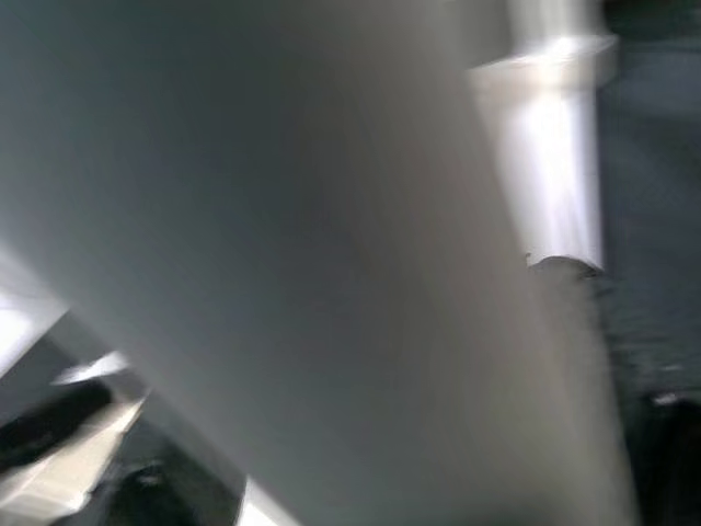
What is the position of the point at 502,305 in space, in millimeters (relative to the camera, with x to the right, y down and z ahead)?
(14, 4, 41)

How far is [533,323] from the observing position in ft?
0.140

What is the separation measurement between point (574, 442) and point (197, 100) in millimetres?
58

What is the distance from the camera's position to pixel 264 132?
0.040 metres

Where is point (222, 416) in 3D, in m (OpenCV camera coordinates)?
(-0.016, 0.020, 0.055)

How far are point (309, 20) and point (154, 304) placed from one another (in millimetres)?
36

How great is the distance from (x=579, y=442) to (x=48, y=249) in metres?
0.073

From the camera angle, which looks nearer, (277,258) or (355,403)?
(277,258)

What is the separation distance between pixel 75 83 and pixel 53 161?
0.024 m

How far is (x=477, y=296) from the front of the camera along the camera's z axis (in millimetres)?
43

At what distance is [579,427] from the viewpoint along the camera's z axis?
0.056 metres

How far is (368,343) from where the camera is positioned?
1.96 inches

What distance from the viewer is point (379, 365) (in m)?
0.052

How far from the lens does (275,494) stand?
56mm

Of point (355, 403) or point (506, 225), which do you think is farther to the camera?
point (355, 403)

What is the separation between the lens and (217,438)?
0.054 meters

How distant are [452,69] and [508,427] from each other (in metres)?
0.041

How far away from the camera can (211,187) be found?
40mm

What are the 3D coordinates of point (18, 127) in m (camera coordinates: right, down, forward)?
(-0.039, -0.015, 0.051)
